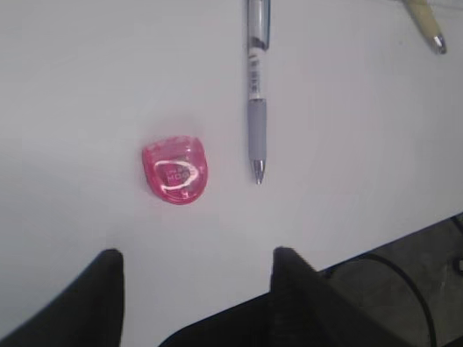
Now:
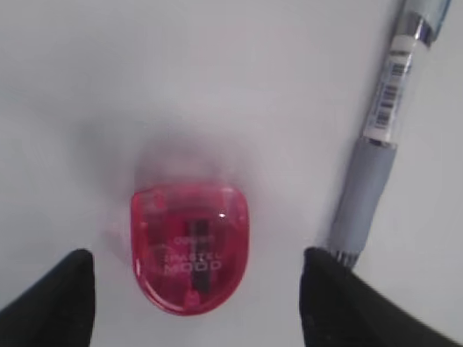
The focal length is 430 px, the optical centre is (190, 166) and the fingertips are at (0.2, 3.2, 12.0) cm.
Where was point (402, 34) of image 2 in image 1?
[252, 47]
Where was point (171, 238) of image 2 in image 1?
[166, 165]
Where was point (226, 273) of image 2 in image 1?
[198, 179]
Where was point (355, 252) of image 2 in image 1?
[262, 159]
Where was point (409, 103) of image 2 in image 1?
[265, 79]
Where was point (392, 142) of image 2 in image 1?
[262, 98]
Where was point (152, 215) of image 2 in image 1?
[154, 156]
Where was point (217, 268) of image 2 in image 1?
[193, 176]
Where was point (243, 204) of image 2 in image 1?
[199, 143]
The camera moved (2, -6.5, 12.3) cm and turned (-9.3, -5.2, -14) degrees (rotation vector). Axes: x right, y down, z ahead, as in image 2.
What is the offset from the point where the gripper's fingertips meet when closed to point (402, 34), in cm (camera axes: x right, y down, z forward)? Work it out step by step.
Same point in image 1: (252, 47)
Lens distortion: small
With the camera's turn undone = (252, 47) rotated by (9.3, 5.2, 14) degrees = (335, -10)
Disparity in x = 335 - 402 = -67 px
Pixels from centre = 335 - 190 = 145 px
Depth = (focal length · move right - pixels from centre · move ahead) / disparity = (430 · 2 - 145 · 12.3) / (-67) = (860 - 1783.5) / (-67) = -923.5 / (-67) = 13.8 cm
Right of the camera = (x - centre x) · depth / focal length = (402 - 190) · 13.8 / 430 = 6.8 cm
Down from the camera = (y - centre y) · depth / focal length = (34 - 166) · 13.8 / 430 = -4.2 cm
From the fingertips = (right, down, depth) - fingertips = (6.8, -4.2, 13.8) - (0.2, 3.2, 12.0) = (6.6, -7.4, 1.8) cm
If I closed now, would that point be between the fingertips? no
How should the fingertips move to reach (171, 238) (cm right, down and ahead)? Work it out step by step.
Same point in image 1: (166, 165)
Lens distortion: small
With the camera's turn undone = (166, 165) rotated by (9.3, 5.2, 14) degrees = (214, 94)
Disparity in y = 94 - 238 = -144 px
Pixels from centre = 94 - 166 = -72 px
Depth = (focal length · move down - pixels from centre · move ahead) / disparity = (430 · (-6.5) - (-72) · 12.3) / (-144) = (-2795 - (-885.6)) / (-144) = -1909.4 / (-144) = 13.3 cm
Right of the camera = (x - centre x) · depth / focal length = (171 - 190) · 13.3 / 430 = -0.6 cm
Down from the camera = (y - centre y) · depth / focal length = (238 - 166) · 13.3 / 430 = 2.2 cm
From the fingertips = (right, down, depth) - fingertips = (-0.6, 2.2, 13.3) - (0.2, 3.2, 12.0) = (-0.8, -1.0, 1.3) cm
If I closed now, would that point be between the fingertips? no
